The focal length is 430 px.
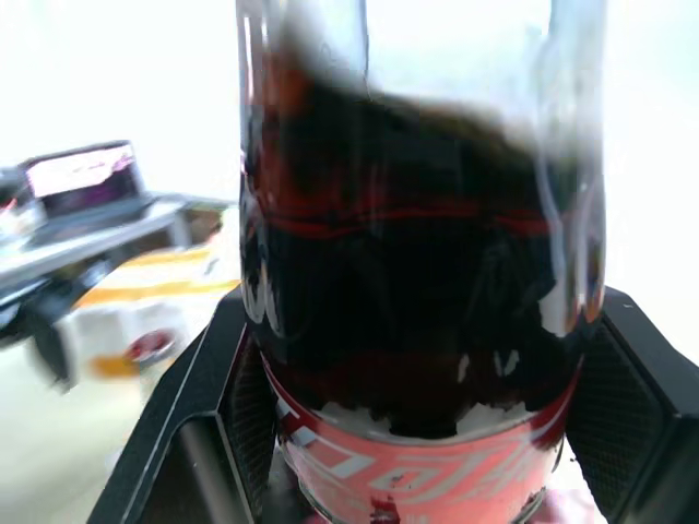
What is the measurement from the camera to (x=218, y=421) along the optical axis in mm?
56

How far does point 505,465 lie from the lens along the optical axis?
0.200ft

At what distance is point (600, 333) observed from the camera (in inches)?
2.61

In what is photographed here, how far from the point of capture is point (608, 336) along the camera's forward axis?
65mm

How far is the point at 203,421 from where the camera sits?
0.182 ft

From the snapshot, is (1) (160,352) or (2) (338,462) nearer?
(2) (338,462)

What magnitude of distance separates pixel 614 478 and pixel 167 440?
6.2 cm

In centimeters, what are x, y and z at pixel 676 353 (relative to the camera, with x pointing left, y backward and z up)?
(-4.7, -6.0, -1.3)

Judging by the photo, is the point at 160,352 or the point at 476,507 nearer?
the point at 476,507

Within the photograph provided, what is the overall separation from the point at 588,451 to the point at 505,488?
15mm

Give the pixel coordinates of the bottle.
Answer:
[422,273]

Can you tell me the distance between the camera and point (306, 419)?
60mm

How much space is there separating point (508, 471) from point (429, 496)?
0.040ft

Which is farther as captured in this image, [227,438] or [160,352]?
[160,352]

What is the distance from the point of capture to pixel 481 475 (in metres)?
0.060

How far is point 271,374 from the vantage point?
6.3 centimetres

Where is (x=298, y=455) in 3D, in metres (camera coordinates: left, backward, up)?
(0.007, -0.064, -0.029)
